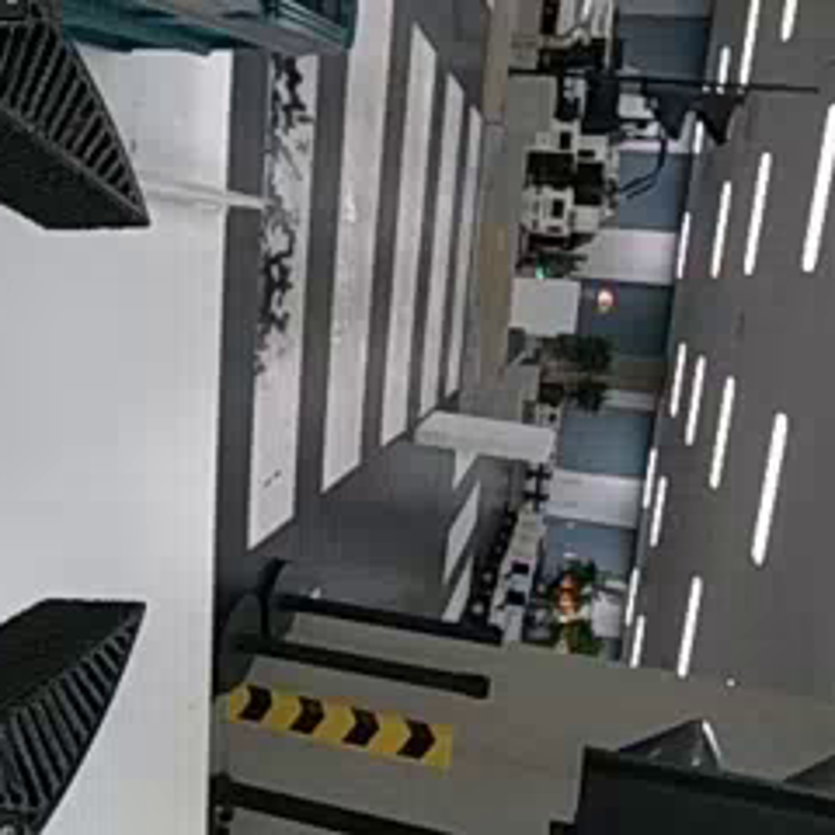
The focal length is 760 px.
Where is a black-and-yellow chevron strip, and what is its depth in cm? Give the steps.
Location: (356, 728)
Edge pixels: (232, 703), (451, 748)
Apparent span = √((451 - 232)² + (748 - 703)²) = 224 px
True span ≈ 75.1 cm
Depth = focal length · true span / apparent span = 760 · 75.1 / 224 = 254.8 cm
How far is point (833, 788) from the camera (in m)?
1.663
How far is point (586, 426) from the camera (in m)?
14.123
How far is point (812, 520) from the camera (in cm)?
502.9
